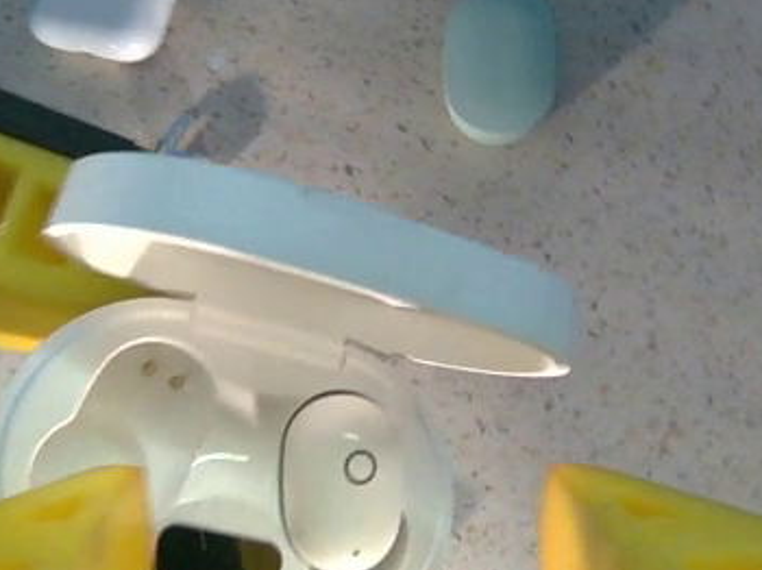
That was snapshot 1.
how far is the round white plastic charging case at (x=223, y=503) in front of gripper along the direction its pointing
Approximately 0.7 cm
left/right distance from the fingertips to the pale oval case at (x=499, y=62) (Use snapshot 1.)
Right: 5.8 cm
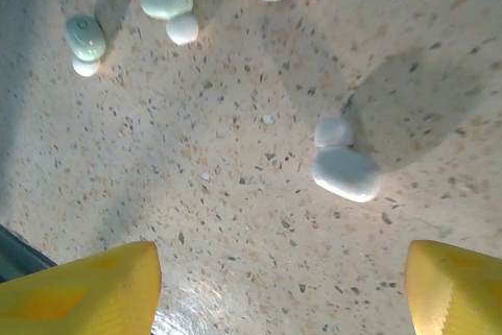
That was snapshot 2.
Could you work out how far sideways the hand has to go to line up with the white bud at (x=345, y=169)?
Right: 1.9 cm
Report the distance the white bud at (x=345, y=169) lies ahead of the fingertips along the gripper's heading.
Approximately 3.2 cm
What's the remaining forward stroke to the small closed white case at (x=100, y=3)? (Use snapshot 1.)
Approximately 27.2 cm
